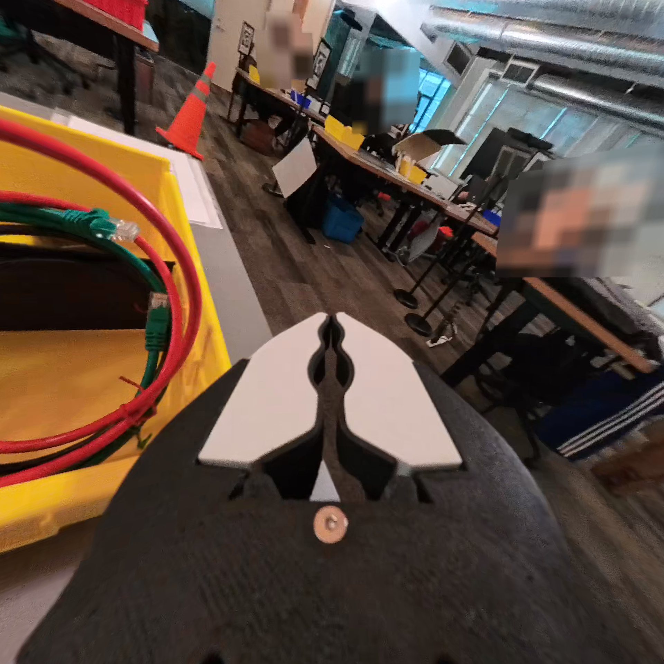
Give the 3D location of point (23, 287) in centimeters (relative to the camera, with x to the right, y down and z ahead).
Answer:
(-20.2, -2.9, 18.2)

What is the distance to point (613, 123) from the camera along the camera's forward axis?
4.558m

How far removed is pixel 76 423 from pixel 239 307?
0.604ft

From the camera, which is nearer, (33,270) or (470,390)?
(33,270)

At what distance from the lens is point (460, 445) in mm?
69

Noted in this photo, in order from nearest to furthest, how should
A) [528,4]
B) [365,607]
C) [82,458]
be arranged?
[365,607]
[82,458]
[528,4]

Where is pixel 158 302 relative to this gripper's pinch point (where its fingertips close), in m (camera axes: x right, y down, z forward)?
(-0.117, -0.013, 0.043)

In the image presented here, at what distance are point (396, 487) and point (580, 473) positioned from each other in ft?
7.902

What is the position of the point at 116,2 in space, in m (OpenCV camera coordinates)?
(-0.857, -1.311, 1.107)

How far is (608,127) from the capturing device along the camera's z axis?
460.8 cm

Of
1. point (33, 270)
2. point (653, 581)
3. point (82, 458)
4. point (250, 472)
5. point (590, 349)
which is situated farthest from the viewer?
point (653, 581)

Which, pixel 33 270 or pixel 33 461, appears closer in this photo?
pixel 33 461

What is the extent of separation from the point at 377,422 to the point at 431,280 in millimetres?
3279

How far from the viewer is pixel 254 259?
1790mm

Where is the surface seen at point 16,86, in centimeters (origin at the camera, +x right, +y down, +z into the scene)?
(-229.3, -178.8, 202.7)

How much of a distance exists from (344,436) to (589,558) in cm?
195.6

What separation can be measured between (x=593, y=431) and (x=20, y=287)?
1.645 metres

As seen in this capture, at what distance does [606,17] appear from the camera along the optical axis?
309.4 centimetres

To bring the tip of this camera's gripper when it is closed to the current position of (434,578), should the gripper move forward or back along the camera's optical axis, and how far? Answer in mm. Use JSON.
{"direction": "back", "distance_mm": 101}

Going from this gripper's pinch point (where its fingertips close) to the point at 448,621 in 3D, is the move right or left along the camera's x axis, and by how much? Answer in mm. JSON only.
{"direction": "right", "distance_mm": 17}

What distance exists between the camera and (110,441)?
152mm

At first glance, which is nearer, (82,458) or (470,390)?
(82,458)

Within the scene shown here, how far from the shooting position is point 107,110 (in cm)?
244.3

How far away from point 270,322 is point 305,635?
4.738 ft

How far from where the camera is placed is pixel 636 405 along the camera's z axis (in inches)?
41.22

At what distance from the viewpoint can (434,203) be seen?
2526 mm

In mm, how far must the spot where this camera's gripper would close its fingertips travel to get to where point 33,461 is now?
184
